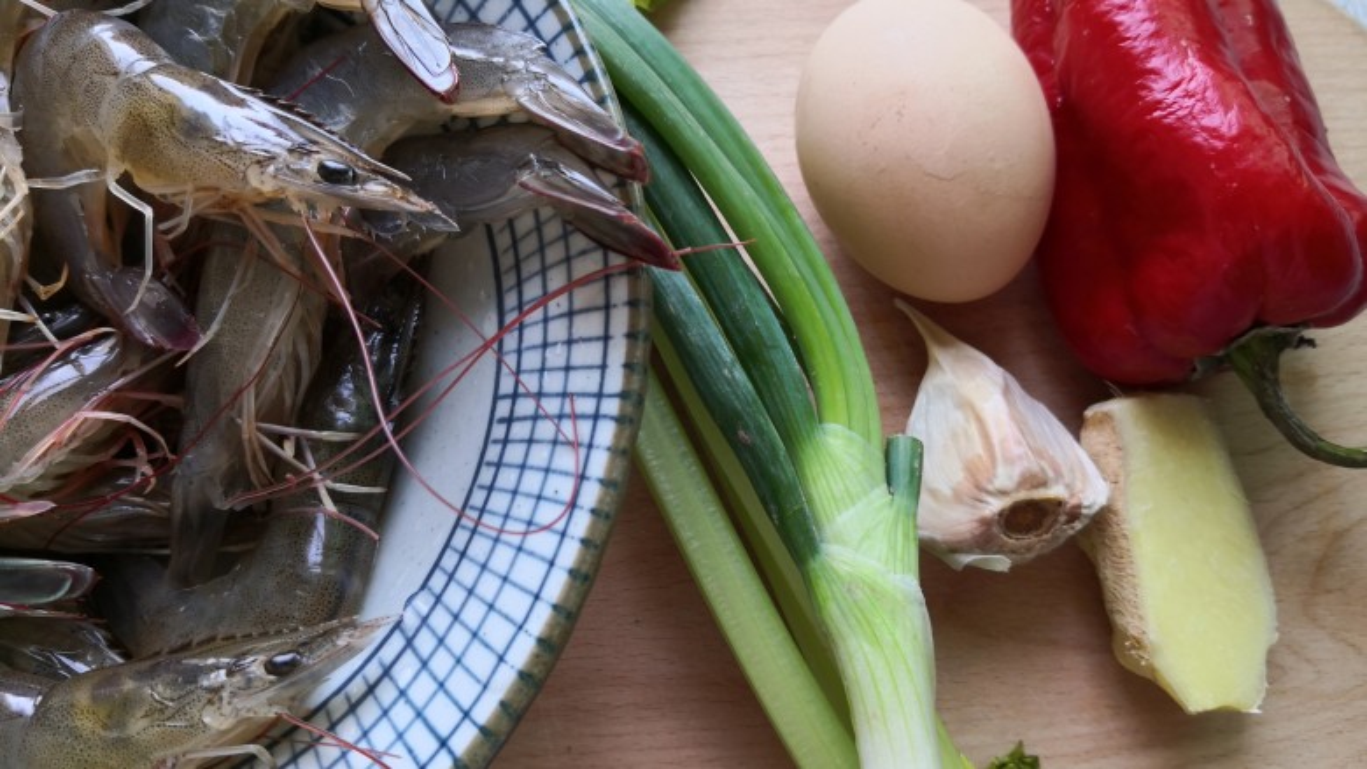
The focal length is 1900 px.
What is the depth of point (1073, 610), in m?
0.37
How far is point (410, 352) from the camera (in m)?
0.33
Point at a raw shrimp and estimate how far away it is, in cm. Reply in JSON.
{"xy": [165, 158], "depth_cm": 30.2}
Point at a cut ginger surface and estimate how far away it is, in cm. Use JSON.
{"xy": [1178, 552], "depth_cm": 35.7}
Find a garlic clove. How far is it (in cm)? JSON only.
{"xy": [992, 459], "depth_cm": 35.1}
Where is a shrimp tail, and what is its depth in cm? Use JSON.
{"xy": [598, 214], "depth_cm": 29.9}
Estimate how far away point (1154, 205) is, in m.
0.36
